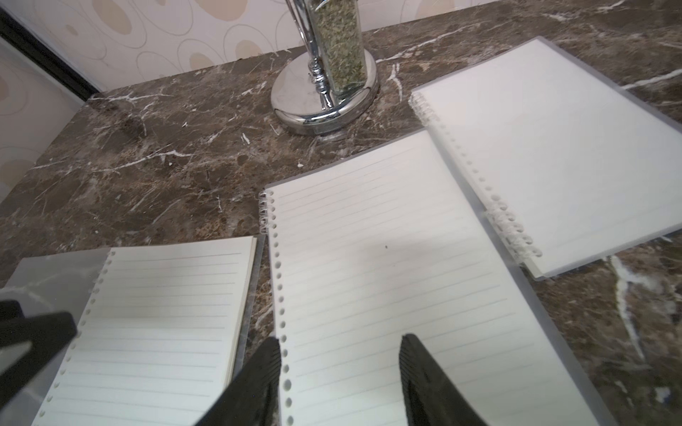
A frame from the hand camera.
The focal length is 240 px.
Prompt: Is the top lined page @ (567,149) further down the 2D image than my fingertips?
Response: No

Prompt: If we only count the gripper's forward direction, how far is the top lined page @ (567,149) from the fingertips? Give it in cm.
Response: About 14 cm

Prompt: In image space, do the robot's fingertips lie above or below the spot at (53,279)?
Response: Below

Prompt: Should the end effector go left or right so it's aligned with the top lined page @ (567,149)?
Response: Right

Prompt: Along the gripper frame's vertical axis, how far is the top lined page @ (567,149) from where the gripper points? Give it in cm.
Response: Up: 4 cm

